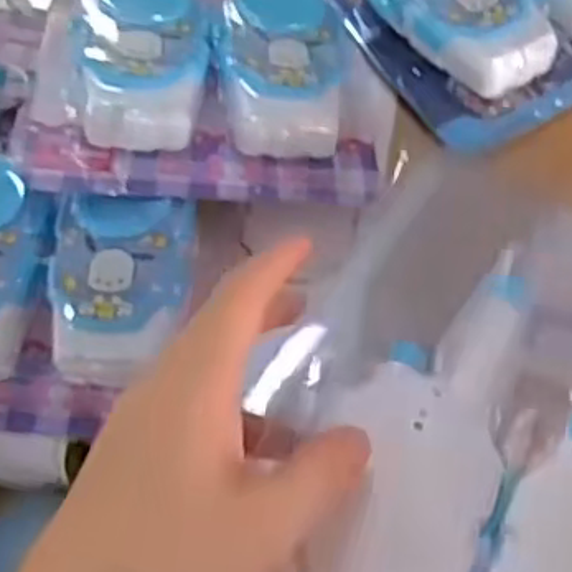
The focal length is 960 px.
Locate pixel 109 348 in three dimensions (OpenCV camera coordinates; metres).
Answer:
(-0.076, 0.027, 0.413)

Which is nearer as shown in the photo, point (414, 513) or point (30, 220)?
point (414, 513)

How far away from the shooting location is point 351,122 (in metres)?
0.478

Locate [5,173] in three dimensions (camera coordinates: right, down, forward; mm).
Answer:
(-139, -56, 471)

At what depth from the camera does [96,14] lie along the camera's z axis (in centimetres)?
45.9

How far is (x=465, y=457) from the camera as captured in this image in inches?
13.25

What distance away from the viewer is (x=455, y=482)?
1.083 ft

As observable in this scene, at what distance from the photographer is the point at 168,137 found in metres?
0.443

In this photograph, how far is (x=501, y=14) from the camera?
1.580 feet

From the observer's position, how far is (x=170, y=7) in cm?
47.0

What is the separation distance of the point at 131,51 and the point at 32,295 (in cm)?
12.4

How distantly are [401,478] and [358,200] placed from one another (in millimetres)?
163

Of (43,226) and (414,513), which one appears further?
(43,226)

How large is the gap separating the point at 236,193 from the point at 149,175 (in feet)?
0.137

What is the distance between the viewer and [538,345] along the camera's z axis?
43.2cm

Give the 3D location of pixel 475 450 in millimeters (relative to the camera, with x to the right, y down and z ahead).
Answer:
(66, 57, 340)

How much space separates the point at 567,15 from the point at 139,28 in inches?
8.84

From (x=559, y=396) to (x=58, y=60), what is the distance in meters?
0.288

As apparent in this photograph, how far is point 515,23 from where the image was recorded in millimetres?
480

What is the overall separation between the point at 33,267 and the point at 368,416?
182 mm

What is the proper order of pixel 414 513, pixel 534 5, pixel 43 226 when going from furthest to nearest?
pixel 534 5 > pixel 43 226 > pixel 414 513

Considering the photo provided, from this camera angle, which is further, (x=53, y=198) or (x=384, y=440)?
(x=53, y=198)

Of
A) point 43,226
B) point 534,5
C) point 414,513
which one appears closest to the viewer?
point 414,513
